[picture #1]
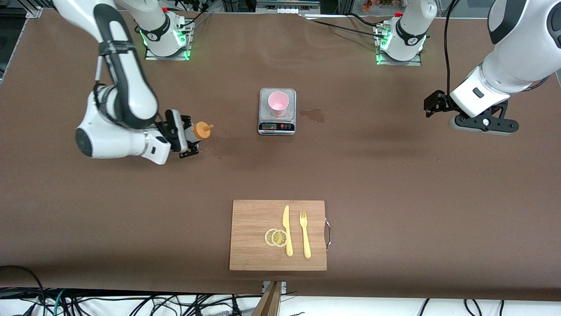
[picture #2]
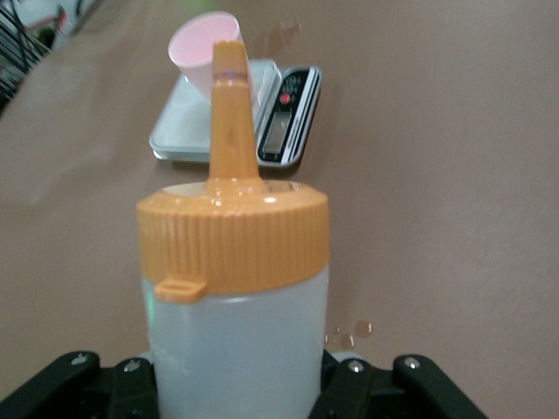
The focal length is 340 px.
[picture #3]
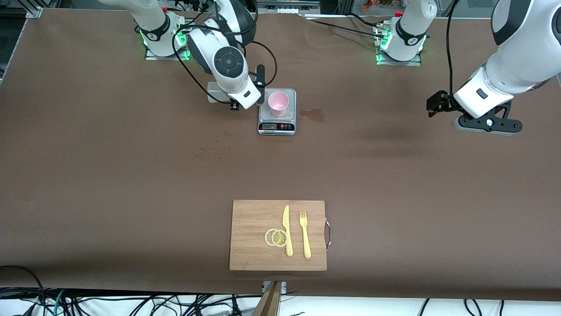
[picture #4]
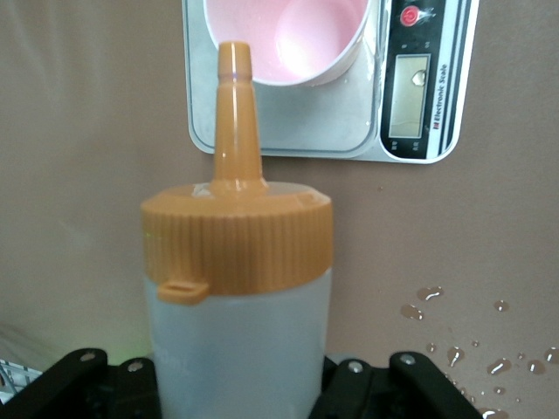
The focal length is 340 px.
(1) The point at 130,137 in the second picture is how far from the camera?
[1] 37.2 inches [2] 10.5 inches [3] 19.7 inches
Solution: 3
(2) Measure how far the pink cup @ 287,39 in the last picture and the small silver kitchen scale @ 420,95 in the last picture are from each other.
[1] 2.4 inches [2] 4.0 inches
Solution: 2
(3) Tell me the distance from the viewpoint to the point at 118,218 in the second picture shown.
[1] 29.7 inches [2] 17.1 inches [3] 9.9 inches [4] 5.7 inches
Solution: 2
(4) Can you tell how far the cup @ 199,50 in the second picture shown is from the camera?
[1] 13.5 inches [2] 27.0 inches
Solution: 1
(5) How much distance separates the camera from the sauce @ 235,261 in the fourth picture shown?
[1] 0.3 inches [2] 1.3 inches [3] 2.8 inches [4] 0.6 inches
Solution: 3
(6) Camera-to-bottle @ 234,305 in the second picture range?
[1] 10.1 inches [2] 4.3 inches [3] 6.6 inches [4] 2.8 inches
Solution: 4
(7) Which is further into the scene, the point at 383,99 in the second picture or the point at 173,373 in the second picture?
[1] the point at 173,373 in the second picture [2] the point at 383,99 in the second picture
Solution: 2
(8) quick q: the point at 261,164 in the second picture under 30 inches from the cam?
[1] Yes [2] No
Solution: 1
